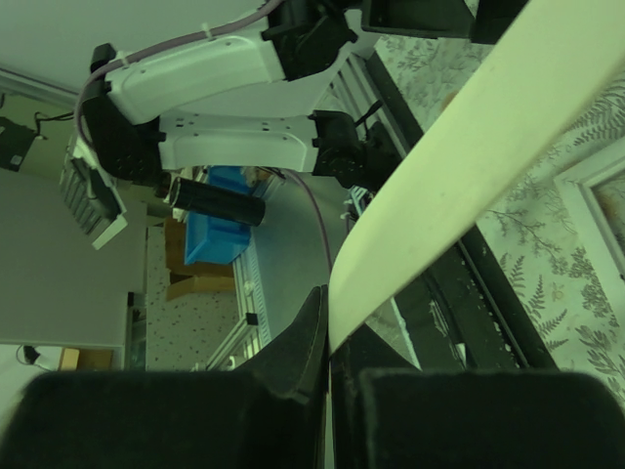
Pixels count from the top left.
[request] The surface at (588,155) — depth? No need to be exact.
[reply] 405 mm
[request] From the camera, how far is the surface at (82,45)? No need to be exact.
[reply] 709 mm
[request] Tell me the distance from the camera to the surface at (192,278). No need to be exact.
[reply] 2436 mm
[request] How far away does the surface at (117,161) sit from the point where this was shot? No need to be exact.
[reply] 500 mm
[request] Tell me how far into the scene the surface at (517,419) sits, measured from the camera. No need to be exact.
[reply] 30 mm
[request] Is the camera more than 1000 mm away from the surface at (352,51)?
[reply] no
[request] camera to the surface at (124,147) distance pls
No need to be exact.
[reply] 486 mm
